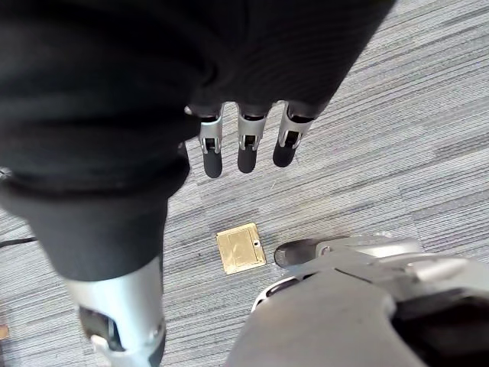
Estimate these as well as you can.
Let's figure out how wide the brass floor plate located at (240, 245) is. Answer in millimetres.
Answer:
about 113 millimetres
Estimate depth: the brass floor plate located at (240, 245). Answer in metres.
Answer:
about 0.617 metres
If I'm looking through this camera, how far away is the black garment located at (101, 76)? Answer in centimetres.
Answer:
about 3.7 centimetres
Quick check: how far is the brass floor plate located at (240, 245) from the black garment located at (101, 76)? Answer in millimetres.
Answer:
about 602 millimetres
